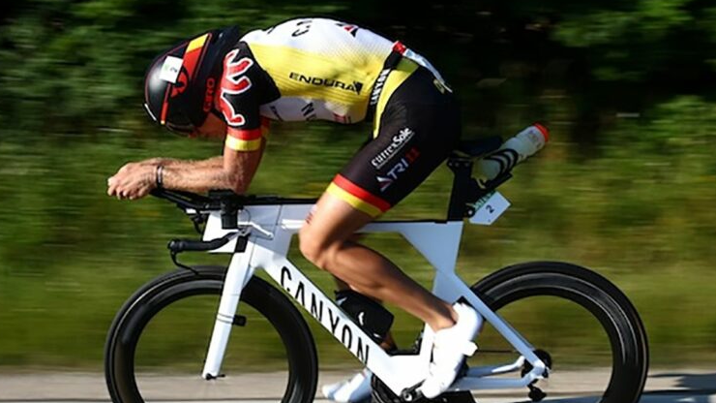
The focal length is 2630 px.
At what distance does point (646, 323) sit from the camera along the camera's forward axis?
42.3 ft

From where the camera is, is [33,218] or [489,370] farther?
[33,218]

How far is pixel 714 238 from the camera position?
15.1m

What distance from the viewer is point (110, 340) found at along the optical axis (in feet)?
32.0

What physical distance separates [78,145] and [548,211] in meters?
3.40

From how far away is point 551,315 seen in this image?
10752 millimetres

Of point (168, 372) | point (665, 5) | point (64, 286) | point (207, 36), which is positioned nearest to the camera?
point (207, 36)

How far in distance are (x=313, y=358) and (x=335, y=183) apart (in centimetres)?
84

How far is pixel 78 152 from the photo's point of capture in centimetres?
1691

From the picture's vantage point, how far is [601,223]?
1532 cm

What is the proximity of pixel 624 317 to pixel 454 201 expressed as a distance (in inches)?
30.0

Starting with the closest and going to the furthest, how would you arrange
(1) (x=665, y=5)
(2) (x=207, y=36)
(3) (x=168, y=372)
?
(2) (x=207, y=36) < (3) (x=168, y=372) < (1) (x=665, y=5)

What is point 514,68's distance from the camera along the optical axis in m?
18.5

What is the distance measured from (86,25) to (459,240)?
8.26 metres

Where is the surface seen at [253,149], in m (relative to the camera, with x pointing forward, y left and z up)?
(9.04, 0.36, 0.18)

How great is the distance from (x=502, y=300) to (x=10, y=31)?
898 cm

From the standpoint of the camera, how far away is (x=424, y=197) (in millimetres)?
15807

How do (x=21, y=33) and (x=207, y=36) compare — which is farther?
(x=21, y=33)

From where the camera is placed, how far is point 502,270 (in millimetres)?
9689

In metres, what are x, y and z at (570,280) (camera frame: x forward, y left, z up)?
(9.63, -0.78, -0.29)

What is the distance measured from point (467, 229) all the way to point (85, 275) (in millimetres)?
2345

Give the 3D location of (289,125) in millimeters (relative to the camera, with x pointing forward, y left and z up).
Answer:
(17376, 450, 501)

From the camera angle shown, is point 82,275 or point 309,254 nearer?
point 309,254
